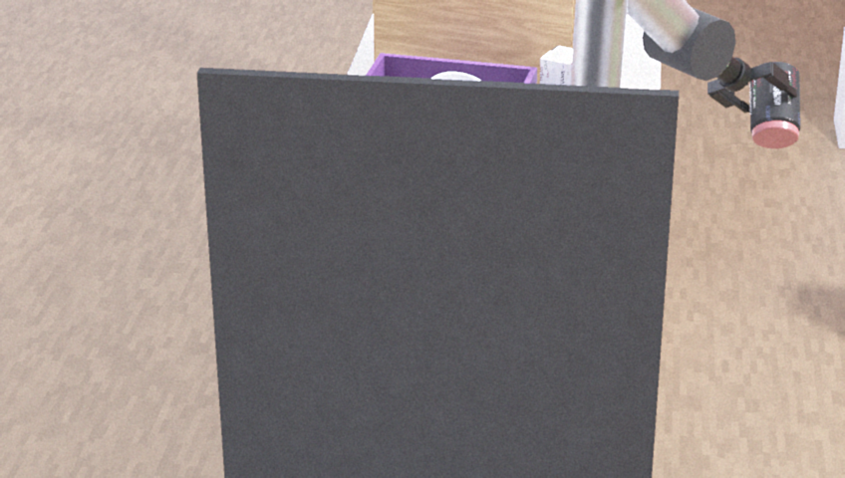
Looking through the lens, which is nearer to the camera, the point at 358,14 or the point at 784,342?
the point at 784,342

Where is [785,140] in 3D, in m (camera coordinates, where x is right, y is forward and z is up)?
(0.633, 3.110, 0.171)

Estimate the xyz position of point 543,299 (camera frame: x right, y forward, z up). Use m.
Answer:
(0.175, 2.580, -0.087)

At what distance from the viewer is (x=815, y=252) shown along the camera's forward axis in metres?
4.783

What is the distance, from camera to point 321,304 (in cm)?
263.2

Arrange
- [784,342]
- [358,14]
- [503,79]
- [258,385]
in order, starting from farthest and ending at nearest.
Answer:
[358,14], [784,342], [503,79], [258,385]

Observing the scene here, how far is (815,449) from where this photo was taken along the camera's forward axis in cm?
398.1

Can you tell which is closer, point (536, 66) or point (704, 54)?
point (704, 54)

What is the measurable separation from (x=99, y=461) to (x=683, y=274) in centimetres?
162.8

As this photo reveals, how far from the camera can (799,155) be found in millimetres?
5307

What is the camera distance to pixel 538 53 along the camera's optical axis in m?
3.379

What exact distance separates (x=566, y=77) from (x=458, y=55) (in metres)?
0.292

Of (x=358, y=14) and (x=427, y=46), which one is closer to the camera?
(x=427, y=46)

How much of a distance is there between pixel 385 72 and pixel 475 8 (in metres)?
0.212

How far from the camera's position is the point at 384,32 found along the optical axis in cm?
348.2

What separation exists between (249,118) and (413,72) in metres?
0.891

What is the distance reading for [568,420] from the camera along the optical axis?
2.674 m

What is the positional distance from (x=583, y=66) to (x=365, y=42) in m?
1.151

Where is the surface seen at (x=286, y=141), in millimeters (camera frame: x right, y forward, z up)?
(-191, 2513, 137)

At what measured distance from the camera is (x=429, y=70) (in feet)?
10.966

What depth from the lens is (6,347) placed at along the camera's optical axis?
437.4cm

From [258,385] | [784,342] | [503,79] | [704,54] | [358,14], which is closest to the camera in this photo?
[258,385]

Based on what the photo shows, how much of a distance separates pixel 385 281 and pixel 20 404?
181.2 centimetres
